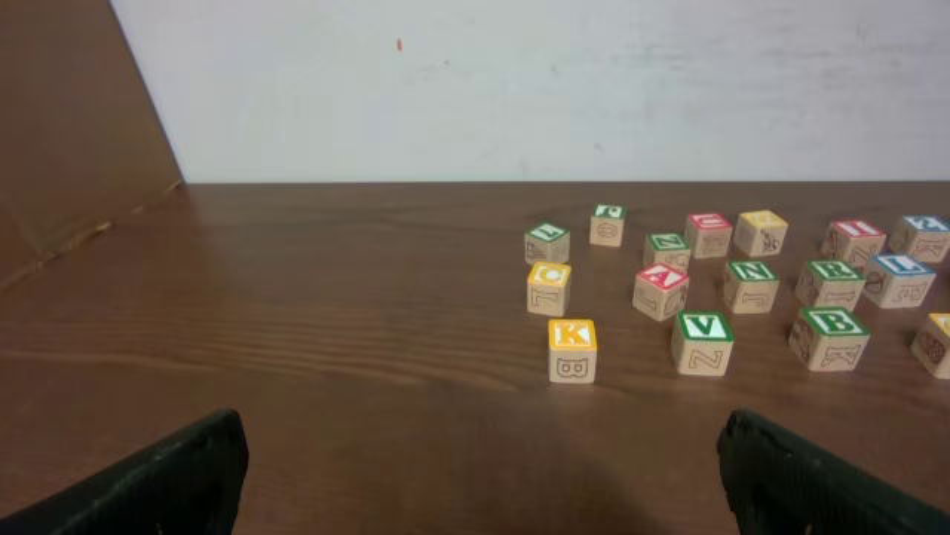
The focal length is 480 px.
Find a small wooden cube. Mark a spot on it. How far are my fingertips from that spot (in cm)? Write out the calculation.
Where the fingertips would meet: pixel (473, 438), depth: about 9.5 cm
Small wooden cube: pixel (829, 336), depth: about 30.0 cm
Forward = object depth - fingertip depth = 30.0 - 9.5 = 20.5 cm
Right of the fingertips: about 22.1 cm
Down from the fingertips: about 0.9 cm
Straight-line distance = sqrt(forward^2 + right^2 + down^2) = sqrt(20.5^2 + 22.1^2 + 0.9^2) = 30.2 cm
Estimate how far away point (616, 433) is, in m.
0.284
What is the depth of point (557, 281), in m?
0.369
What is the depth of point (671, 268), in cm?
37.2
